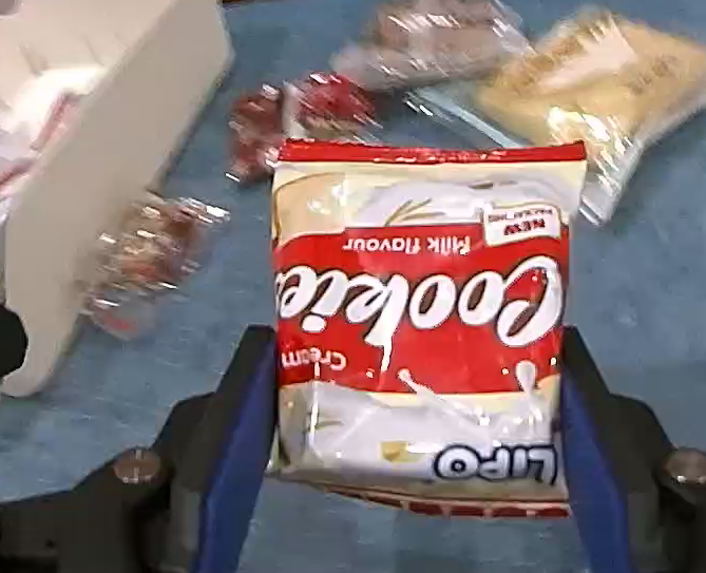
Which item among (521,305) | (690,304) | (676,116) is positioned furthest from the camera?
(676,116)

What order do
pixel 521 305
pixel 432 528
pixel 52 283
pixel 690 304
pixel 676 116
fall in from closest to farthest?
1. pixel 521 305
2. pixel 432 528
3. pixel 690 304
4. pixel 676 116
5. pixel 52 283

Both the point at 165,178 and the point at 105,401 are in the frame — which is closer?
the point at 105,401

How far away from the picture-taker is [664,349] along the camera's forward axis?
0.24 m

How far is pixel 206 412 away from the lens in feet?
0.31

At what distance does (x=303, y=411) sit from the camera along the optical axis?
11.1 centimetres

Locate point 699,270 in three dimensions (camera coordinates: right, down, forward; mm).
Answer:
(150, -2, 254)

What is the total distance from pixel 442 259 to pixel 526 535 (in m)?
0.14

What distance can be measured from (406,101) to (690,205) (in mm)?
168

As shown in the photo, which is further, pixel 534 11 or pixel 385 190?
pixel 534 11

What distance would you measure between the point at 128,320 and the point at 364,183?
0.770 feet

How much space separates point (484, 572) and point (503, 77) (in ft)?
0.81

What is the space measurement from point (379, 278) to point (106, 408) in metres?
0.23

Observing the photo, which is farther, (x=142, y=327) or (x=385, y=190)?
(x=142, y=327)

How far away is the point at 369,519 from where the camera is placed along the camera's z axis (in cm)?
23.4

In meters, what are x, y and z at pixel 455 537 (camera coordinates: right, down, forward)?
(0.035, 0.093, 0.222)

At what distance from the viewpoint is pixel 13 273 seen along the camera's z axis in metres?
0.28

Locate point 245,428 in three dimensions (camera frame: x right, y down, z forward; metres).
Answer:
(-0.016, 0.022, 0.096)

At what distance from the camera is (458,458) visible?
0.10 meters

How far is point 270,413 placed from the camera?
11.1 centimetres

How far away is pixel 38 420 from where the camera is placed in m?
0.30

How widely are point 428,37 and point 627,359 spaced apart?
0.630ft

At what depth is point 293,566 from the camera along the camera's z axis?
0.756 feet
